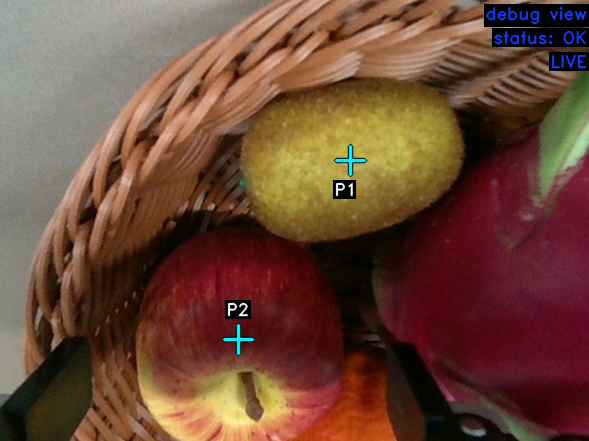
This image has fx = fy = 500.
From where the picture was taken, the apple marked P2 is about 144 millimetres away.
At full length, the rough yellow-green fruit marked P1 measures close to 66 millimetres.
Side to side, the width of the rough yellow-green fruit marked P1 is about 44 millimetres.
